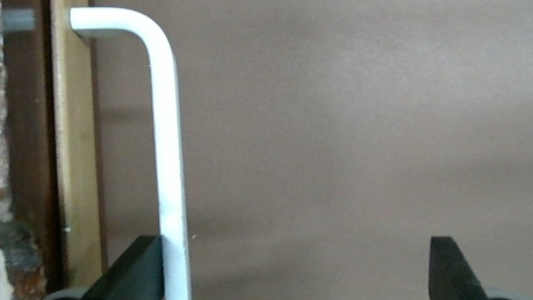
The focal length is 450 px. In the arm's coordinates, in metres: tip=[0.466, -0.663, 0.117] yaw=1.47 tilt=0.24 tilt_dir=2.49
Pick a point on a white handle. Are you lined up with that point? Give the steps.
White handle: at (103, 21)
Spot straight below the gripper: (287, 229)
Gap right in the picture ≈ -0.064 m
Gap up in the picture ≈ 0.089 m
Picture right, in the arm's axes = (cos(yaw), sin(yaw)) = (cos(1.47), sin(1.47)) = (0.101, 0.995)
Picture up, in the arm's axes = (-sin(yaw), cos(yaw)) = (-0.995, 0.101)
Move = gap right · picture right + gap up · picture up = -0.064 · (0.101, 0.995) + 0.089 · (-0.995, 0.101) = (-0.095, -0.055) m
Target = tip + move = (0.466, -0.663) + (-0.095, -0.055) = (0.371, -0.718) m
Distance to move = √((-0.095)² + (-0.055)²) = 0.110 m
Lined up (within 0.02 m)? 0.110 ≥ 0.02, so no
